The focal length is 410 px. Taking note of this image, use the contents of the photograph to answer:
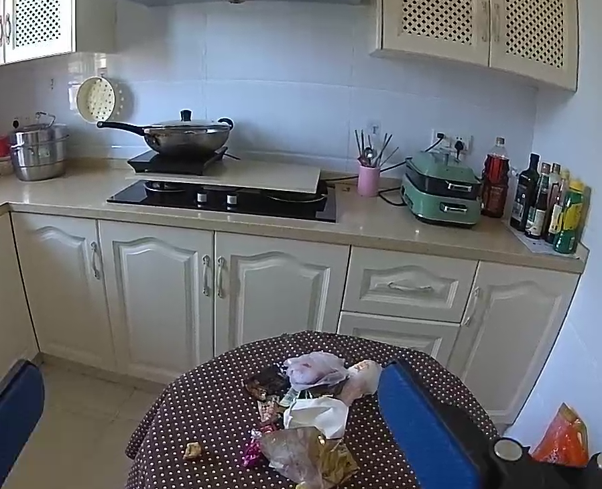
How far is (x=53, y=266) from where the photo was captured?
1.275 metres

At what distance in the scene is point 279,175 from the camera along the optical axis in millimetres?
1355

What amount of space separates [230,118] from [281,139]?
21.6 centimetres

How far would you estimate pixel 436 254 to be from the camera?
3.724 ft

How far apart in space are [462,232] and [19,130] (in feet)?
5.592

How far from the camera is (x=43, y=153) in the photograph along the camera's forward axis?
1.429 meters

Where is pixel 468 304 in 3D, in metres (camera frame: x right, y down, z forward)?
(0.517, 0.177, 1.182)

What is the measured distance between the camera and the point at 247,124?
5.156 feet

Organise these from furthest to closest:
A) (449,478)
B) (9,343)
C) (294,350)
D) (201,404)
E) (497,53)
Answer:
(9,343)
(497,53)
(294,350)
(201,404)
(449,478)

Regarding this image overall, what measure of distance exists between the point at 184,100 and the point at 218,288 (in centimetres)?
80.8

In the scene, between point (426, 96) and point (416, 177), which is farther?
point (426, 96)

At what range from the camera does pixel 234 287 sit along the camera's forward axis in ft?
4.057

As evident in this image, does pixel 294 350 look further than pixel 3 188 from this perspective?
No

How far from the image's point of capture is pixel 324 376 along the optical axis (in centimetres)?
62.4

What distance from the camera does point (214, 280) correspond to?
1235 millimetres

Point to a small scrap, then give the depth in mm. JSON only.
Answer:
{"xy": [192, 450], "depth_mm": 499}

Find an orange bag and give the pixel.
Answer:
(563, 437)

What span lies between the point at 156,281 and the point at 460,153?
4.049 feet

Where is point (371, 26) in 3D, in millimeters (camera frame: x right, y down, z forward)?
(276, -742, 1280)
